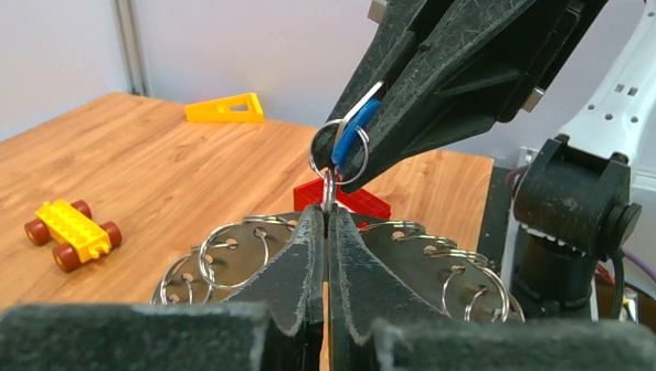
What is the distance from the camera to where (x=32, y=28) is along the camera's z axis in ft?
2.39

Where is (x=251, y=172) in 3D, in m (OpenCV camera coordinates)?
(-0.104, -0.018, 0.652)

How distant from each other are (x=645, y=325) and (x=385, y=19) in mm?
441

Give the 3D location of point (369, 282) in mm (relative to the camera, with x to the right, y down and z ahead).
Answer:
(8, 18, 89)

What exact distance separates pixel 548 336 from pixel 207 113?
0.80 meters

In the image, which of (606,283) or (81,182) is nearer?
(606,283)

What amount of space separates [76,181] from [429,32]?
602mm

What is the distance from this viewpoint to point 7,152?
0.69 m

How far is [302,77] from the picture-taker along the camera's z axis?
31.86 inches

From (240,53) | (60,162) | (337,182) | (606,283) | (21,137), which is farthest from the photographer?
(240,53)

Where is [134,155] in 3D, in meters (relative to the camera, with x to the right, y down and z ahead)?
(-0.280, -0.044, 0.689)

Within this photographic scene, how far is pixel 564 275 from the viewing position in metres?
0.42

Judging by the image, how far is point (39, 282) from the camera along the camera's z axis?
18.36 inches

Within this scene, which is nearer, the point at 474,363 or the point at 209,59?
the point at 474,363

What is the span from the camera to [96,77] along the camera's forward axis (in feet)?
2.83

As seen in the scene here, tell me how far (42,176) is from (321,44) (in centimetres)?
44.9

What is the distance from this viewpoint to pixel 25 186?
2.017ft

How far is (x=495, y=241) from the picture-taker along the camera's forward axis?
0.54 metres

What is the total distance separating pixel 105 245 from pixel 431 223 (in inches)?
13.80

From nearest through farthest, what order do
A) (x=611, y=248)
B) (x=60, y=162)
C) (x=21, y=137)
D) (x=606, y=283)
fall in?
(x=611, y=248) → (x=606, y=283) → (x=60, y=162) → (x=21, y=137)

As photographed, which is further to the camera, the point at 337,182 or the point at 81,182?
the point at 81,182

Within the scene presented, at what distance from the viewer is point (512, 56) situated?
0.16m

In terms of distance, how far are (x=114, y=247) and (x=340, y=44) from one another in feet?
1.49
